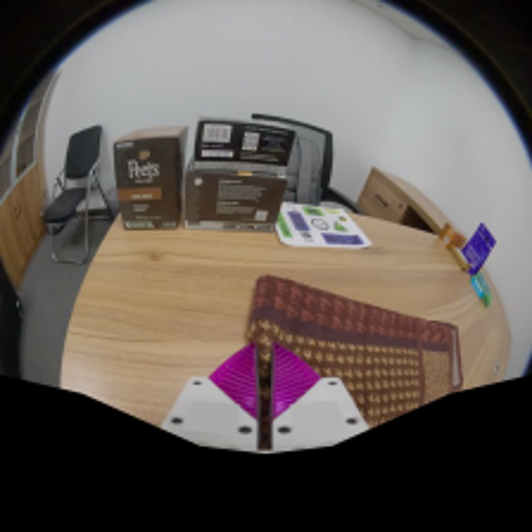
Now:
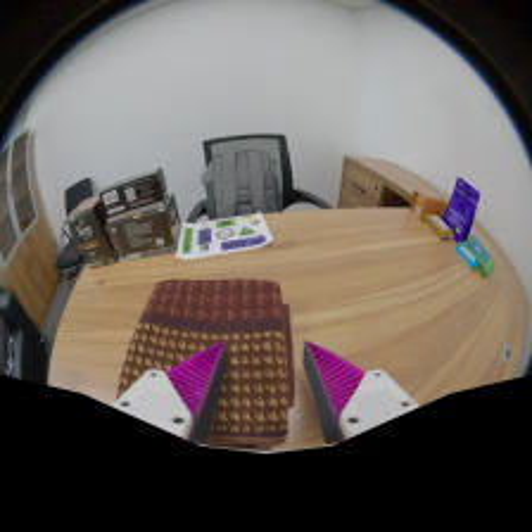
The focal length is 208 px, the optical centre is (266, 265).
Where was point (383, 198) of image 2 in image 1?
[404, 217]
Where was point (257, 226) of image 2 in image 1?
[347, 224]
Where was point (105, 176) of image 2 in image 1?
[120, 127]
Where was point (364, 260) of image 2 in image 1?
[428, 278]
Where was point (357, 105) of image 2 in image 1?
[389, 122]
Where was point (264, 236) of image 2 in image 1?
[360, 237]
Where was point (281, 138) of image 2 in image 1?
[328, 135]
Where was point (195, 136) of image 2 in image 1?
[229, 107]
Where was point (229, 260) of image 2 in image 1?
[338, 256]
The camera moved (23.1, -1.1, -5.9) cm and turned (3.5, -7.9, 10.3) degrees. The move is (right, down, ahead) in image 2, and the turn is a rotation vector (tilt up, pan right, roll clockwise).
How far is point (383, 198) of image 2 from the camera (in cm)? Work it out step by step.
In image 1: (404, 217)
Lens distortion: too large to triangulate
Estimated depth ~ 88.8 cm
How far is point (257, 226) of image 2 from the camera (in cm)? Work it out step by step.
In image 1: (347, 224)
Lens distortion: too large to triangulate
Estimated depth ~ 45.0 cm
